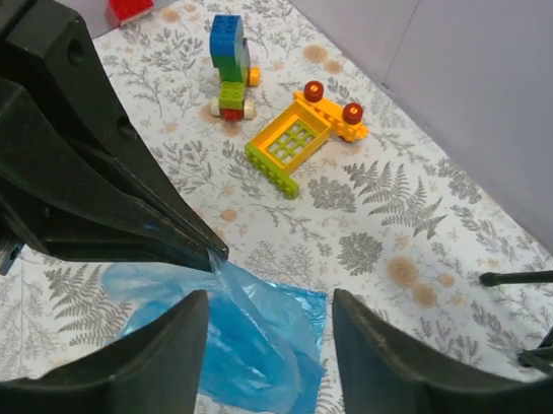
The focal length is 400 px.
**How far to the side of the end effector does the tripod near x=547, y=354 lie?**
11.6 in to the right

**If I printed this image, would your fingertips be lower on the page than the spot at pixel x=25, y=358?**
no

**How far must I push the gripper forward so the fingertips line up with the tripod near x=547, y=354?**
4.1 in

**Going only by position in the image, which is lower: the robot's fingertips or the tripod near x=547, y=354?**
the tripod near x=547, y=354

